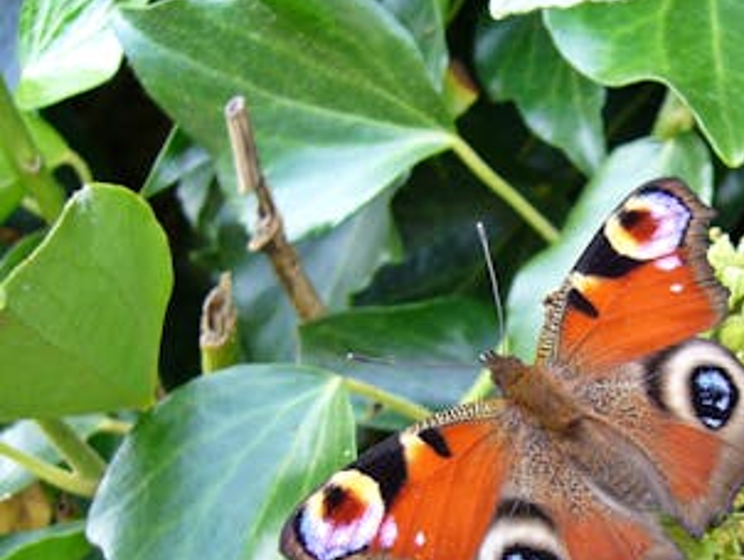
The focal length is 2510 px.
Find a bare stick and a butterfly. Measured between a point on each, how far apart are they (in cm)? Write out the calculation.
Bare stick: at (269, 215), depth ≈ 29.1 cm
Butterfly: at (562, 442), depth ≈ 27.4 cm
Gap in the image plane ≈ 4.3 cm
Depth gap = 29.1 - 27.4 = 1.7 cm
Total distance = √(gap in the image plane² + depth gap²) = √(4.3² + 1.7²) = 4.6 cm
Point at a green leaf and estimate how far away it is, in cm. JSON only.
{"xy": [218, 514], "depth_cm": 28.4}
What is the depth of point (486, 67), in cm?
31.4
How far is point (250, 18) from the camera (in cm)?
29.7
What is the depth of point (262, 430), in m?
0.288
